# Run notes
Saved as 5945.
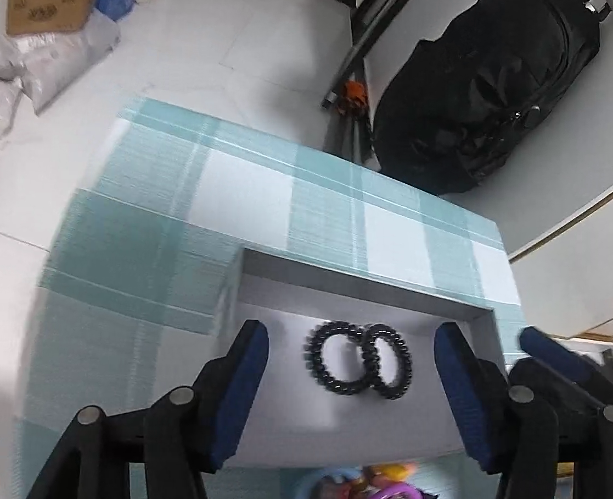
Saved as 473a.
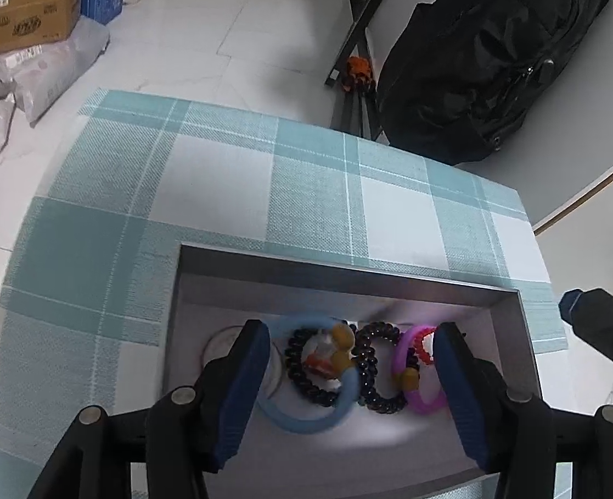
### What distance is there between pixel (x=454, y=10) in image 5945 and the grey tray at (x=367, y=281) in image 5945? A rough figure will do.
94 centimetres

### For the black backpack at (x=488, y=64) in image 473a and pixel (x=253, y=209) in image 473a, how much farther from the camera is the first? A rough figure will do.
12 centimetres

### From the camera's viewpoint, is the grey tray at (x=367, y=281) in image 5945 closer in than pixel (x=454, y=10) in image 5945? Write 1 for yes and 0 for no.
1

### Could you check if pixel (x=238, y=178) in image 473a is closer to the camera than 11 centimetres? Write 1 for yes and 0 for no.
0

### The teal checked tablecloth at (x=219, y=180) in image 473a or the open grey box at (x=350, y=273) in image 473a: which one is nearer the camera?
the open grey box

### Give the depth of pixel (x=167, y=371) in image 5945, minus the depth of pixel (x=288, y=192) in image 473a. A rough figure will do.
-6 centimetres

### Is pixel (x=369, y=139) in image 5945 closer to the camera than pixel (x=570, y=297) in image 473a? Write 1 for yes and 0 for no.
0

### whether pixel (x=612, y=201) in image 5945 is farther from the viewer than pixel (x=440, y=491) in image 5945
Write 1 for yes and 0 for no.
1

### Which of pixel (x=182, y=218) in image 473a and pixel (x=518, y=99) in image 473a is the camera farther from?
pixel (x=518, y=99) in image 473a

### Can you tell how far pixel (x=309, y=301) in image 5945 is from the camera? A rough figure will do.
20 centimetres

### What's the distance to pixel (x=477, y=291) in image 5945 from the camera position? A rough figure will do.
31 centimetres

